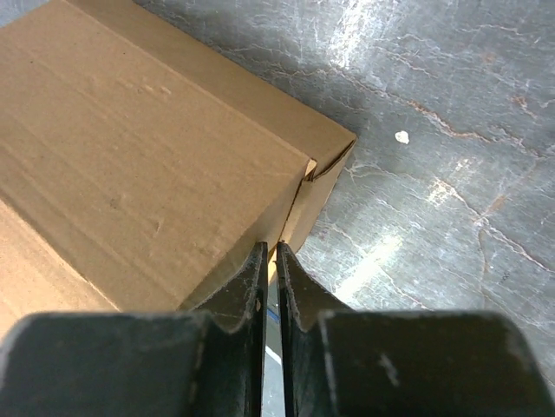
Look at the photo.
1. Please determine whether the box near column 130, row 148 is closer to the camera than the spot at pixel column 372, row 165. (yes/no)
Yes
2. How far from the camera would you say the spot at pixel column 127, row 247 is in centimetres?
12.4 cm
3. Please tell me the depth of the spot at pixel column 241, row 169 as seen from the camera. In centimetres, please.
13.9 cm
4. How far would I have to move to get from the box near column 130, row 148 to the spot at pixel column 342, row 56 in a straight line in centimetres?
10.7 cm
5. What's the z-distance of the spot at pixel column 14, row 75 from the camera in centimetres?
15.9 cm
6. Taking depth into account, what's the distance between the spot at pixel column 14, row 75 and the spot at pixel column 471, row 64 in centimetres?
20.5 cm
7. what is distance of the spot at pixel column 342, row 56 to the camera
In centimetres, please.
16.4 cm
